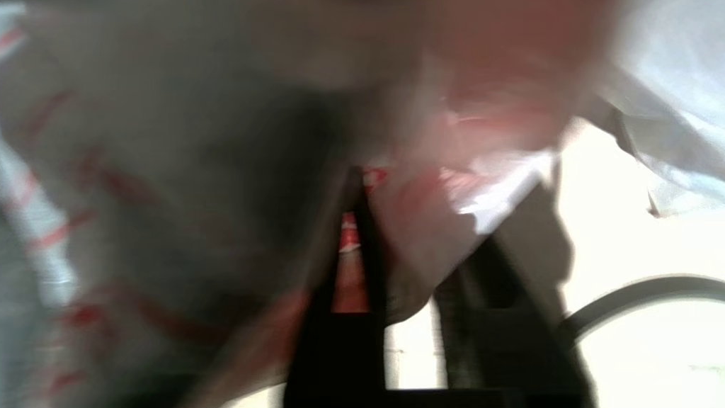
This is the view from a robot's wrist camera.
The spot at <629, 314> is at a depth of 396 mm.
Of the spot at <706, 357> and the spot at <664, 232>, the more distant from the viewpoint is the spot at <706, 357>.
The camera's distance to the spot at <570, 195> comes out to 350 mm.
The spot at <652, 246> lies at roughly 369 mm from the camera.
